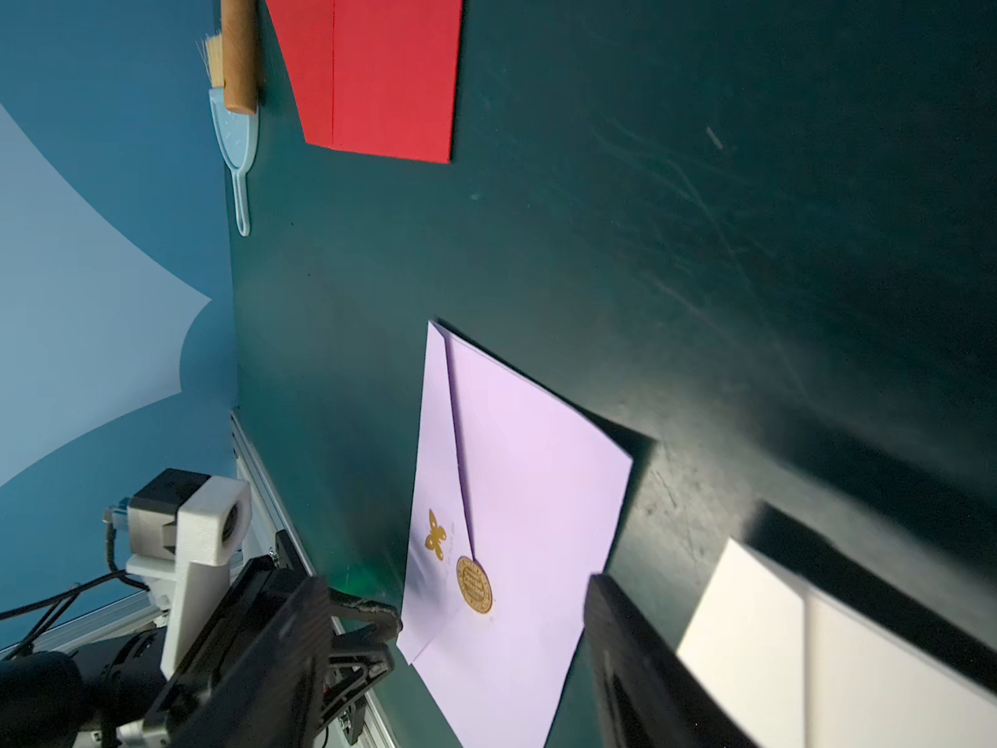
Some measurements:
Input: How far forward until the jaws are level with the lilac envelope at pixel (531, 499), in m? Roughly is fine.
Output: ~0.07 m.
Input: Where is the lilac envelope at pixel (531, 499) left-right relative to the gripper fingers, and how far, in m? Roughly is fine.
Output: Right: 0.03 m.
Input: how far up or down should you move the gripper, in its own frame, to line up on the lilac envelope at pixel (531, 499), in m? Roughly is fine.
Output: Down: 0.03 m.
